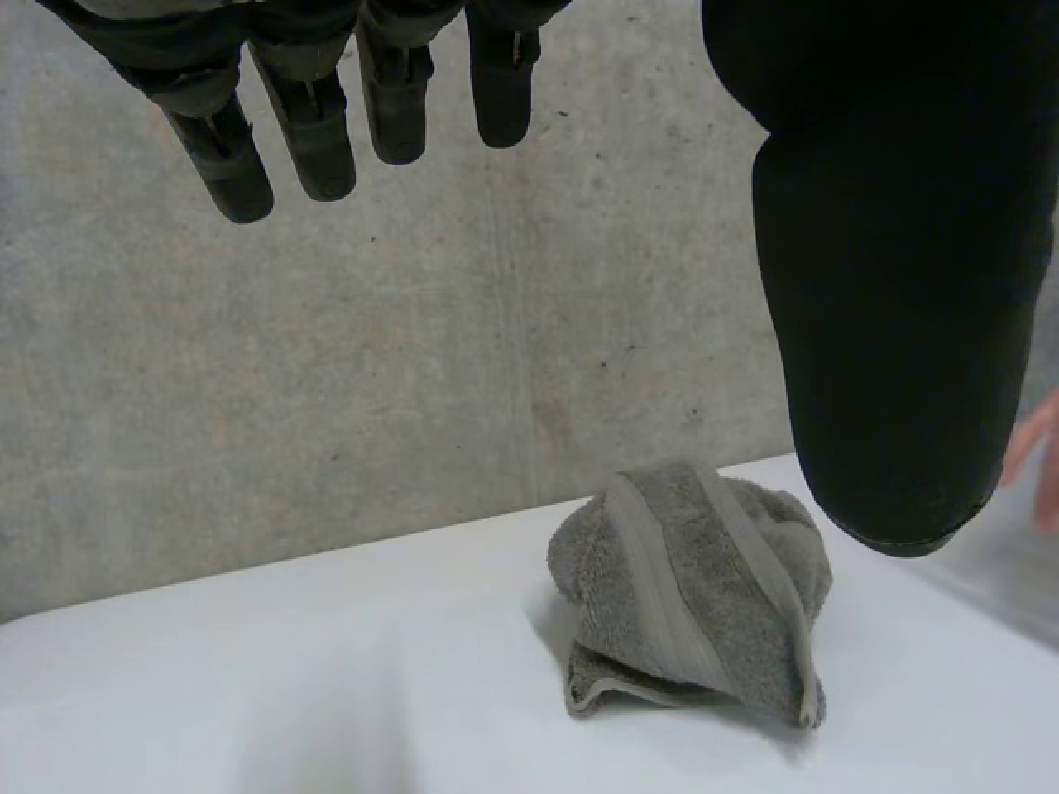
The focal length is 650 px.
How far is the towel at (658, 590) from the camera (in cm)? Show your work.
True size ≈ 17.2 cm
Edges: (558, 585), (824, 599)
Apparent size = √((824 − 558)² + (599 − 585)²) = 266 px
Distance from the camera = focal length × true size / apparent size = 650 × 17.2 / 266 = 42.0 cm
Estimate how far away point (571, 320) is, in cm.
72.6
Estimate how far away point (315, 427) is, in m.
0.67
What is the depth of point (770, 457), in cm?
83.4
